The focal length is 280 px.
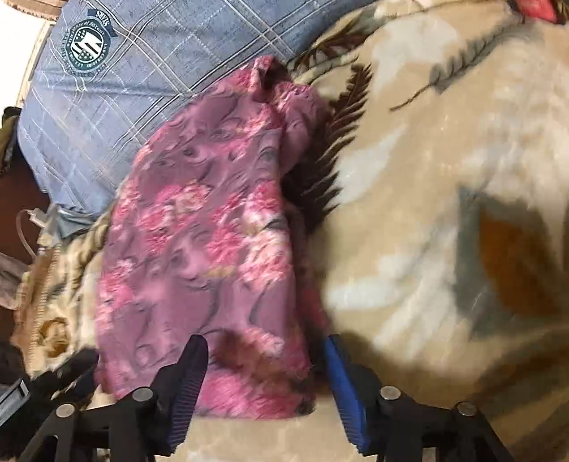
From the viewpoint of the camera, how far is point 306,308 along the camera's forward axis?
0.12 m

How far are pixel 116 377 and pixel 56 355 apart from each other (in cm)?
43.3

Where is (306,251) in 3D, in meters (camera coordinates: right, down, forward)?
(0.011, 0.010, 0.140)

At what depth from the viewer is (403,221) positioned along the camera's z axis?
0.358 ft

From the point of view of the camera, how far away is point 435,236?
98 mm

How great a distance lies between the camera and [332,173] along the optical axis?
16.4cm

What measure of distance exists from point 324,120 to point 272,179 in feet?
0.29

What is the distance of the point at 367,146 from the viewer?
0.16 meters

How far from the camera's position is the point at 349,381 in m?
0.08

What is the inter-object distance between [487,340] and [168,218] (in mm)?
185

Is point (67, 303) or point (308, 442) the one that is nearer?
point (308, 442)

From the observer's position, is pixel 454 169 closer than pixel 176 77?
Yes

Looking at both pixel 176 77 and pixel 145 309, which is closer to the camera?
pixel 145 309

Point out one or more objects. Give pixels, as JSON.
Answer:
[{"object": "blue checked pillow", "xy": [168, 38]}, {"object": "white cable", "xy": [19, 228]}]

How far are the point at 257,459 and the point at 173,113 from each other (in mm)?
445

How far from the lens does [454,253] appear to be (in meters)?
0.09

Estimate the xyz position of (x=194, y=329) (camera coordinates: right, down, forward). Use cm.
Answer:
(-4.3, 4.7, 12.1)

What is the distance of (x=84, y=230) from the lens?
530mm
